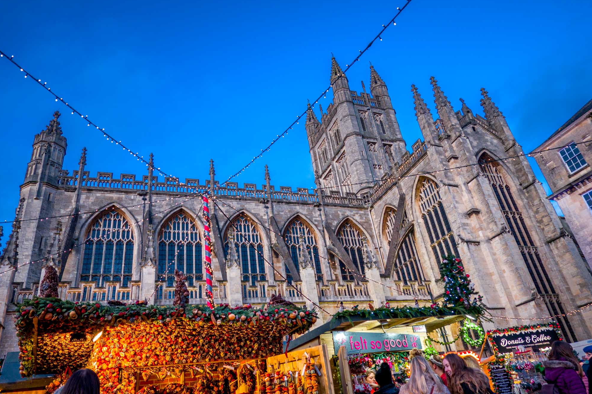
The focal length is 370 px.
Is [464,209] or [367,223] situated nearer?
[464,209]

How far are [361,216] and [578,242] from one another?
1196 cm

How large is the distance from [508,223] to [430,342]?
11442mm

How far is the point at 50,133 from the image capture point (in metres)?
20.3

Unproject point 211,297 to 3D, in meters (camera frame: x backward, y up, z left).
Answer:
(-9.01, -2.44, 2.05)

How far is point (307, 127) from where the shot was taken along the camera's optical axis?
140ft

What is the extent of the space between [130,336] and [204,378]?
221 centimetres

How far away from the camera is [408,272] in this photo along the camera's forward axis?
2181 centimetres

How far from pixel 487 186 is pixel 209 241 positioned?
1450 cm

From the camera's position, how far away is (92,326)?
6.42 metres

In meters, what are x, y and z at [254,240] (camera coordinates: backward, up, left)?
(-21.97, -2.60, 2.48)

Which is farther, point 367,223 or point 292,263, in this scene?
point 367,223

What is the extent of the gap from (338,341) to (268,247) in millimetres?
13891

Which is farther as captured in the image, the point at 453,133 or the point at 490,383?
the point at 453,133

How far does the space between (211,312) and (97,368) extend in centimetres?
338

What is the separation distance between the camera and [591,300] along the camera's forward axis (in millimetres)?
16295

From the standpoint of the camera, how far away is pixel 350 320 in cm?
766

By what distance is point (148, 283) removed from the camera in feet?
50.4

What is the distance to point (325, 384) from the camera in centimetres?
608

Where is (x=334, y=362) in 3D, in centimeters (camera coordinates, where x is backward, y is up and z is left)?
(-659, -294, -69)

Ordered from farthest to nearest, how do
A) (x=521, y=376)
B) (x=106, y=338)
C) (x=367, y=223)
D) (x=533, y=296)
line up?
(x=367, y=223) > (x=533, y=296) > (x=521, y=376) > (x=106, y=338)

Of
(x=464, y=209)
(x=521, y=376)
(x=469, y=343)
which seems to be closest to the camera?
(x=521, y=376)

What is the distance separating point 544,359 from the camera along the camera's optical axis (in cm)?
979
